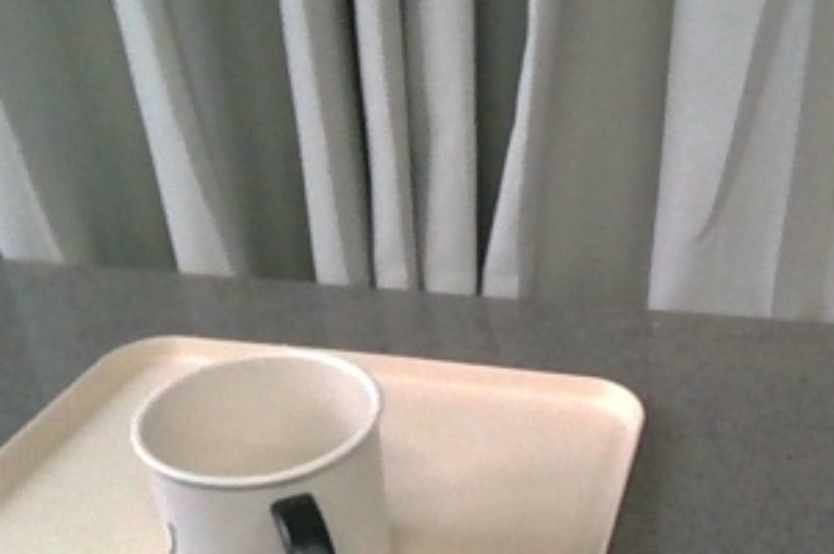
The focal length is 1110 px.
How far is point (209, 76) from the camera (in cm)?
67.2
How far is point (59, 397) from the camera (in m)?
0.574
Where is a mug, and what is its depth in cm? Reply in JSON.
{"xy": [259, 450], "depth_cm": 47.8}
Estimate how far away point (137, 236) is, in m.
0.764
